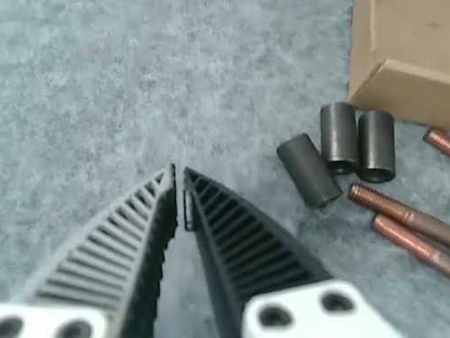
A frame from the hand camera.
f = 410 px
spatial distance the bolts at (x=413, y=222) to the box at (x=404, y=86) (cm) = 6.2
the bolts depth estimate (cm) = 18.1
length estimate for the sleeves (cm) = 3.4
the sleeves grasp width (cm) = 1.7
